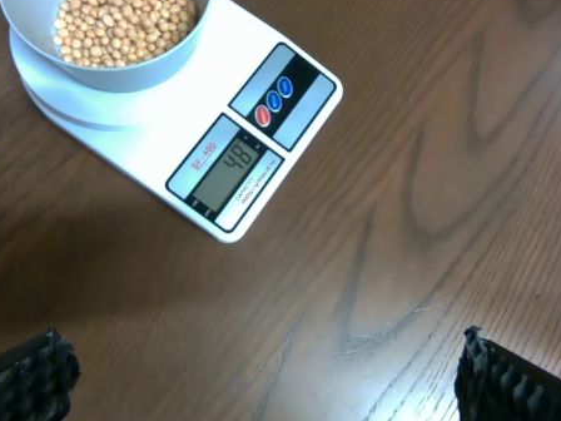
The estimated depth of point 198,282 from the camera is 27.7cm.
The scale near 229,167 appears at a camera distance of 28.0cm.
Taking depth into account, the scale near 229,167 and point 238,385 are 14.6cm apart.
Checking point 367,415 against point 458,183, the farther from the camera turns out to be point 458,183.
For point 28,410 versus point 238,385, the deeper object is point 238,385.
The distance separating point 28,410 and point 367,415 is roughly 24.2cm.
